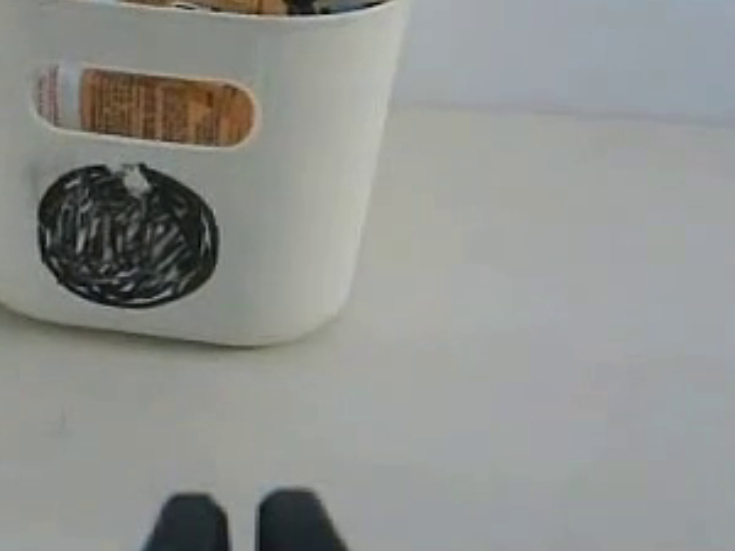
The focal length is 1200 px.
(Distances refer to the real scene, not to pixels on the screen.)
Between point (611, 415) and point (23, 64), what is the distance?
25.1 centimetres

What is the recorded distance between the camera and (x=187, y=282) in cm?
44.8

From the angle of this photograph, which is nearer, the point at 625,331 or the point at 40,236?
the point at 40,236

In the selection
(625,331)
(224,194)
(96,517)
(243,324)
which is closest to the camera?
(96,517)

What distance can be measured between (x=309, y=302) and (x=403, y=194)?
0.136 m

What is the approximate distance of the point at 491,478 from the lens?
43.1 centimetres

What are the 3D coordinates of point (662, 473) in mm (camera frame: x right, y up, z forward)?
(104, -70, 444)

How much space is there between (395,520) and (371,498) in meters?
0.012

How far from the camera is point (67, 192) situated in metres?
0.425

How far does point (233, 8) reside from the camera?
0.477 metres

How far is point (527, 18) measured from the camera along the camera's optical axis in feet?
2.137

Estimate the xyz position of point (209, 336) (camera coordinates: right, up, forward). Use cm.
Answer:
(-6.1, -2.4, 46.6)

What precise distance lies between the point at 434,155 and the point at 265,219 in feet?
0.706

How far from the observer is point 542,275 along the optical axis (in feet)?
1.787

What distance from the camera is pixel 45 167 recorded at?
420mm

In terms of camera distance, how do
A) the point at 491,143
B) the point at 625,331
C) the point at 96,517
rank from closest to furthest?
the point at 96,517, the point at 625,331, the point at 491,143

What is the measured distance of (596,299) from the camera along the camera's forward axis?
533 mm

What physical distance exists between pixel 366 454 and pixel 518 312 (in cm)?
11.7

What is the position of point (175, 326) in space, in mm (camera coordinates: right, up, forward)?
(-74, -20, 462)

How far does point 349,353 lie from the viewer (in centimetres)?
48.1

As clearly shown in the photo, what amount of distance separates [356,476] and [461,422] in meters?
0.051

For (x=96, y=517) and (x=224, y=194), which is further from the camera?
(x=224, y=194)

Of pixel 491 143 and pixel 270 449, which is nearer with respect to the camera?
pixel 270 449
